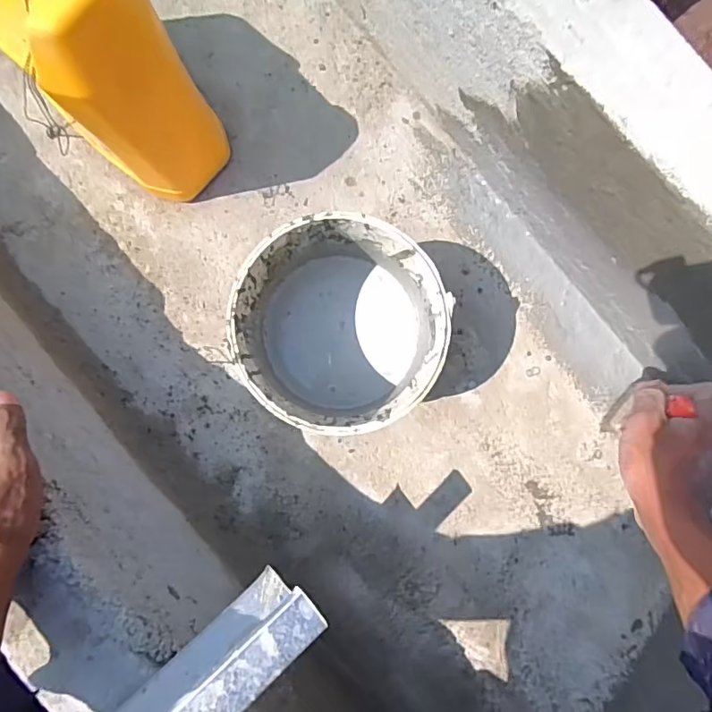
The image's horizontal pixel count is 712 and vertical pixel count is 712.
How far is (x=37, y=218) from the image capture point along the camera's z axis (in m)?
0.599

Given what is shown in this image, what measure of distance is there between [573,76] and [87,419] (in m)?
0.531

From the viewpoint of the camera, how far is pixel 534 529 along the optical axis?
0.615 meters

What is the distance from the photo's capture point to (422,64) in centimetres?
54.5

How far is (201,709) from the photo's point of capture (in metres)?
0.318

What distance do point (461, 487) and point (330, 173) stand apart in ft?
1.314

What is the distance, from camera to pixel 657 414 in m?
0.418

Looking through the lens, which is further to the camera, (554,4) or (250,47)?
(250,47)

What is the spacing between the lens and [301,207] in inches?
23.94

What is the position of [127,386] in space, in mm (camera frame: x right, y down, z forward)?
(-264, 36, 601)

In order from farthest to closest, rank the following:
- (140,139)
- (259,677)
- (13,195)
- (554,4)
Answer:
(13,195) → (140,139) → (554,4) → (259,677)

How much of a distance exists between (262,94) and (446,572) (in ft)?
1.967

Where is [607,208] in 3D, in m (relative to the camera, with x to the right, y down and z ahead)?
(0.222, -0.130, 0.458)

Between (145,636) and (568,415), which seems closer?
(145,636)

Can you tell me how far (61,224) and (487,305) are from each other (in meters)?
0.504

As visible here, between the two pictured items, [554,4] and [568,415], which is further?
[568,415]

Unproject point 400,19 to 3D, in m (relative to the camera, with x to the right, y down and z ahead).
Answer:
(0.044, -0.333, 0.515)

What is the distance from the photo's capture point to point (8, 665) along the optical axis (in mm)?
371

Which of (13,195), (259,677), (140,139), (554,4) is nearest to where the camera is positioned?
(259,677)

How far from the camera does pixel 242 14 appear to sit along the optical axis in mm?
599

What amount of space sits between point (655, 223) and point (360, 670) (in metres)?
0.559

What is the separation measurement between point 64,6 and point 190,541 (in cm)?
44.9

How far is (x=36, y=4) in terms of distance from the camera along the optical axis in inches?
13.02
